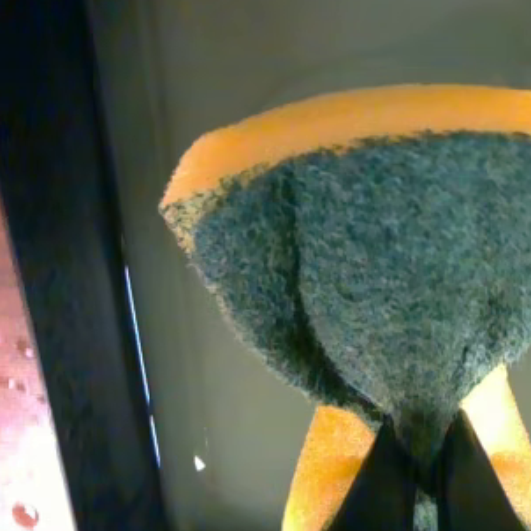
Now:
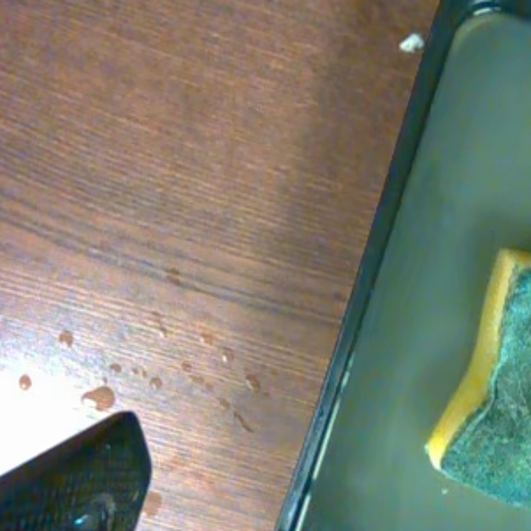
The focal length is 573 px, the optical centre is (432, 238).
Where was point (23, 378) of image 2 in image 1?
out of view
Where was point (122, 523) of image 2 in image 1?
on the gripper
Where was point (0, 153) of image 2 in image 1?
out of view
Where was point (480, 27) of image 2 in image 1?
out of view
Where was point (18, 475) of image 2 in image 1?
on the gripper
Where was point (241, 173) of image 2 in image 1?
out of view
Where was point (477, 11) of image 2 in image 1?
out of view
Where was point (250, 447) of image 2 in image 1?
hidden
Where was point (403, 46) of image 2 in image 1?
out of view
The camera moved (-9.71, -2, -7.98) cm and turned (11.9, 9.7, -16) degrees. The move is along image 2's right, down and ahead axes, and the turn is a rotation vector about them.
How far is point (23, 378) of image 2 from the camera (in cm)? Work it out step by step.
Same point in image 1: out of view, so can't triangulate
Depth by eye: about 23.9 cm
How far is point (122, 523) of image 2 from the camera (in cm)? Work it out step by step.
Same point in image 1: it moves with the camera, so can't triangulate
Depth by eye: about 8.8 cm
